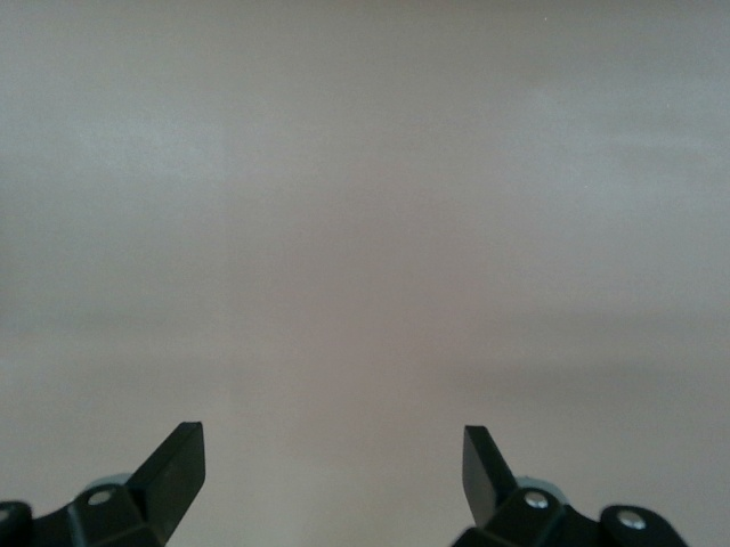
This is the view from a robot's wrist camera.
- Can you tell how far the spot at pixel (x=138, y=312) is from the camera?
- 54.5 cm
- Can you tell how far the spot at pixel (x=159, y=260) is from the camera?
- 53.6 cm
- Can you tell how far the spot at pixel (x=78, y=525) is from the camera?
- 9.7 cm
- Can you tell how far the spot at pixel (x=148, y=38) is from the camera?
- 50.3 cm
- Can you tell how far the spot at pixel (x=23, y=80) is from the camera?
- 51.2 cm
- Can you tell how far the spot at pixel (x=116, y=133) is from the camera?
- 51.8 cm
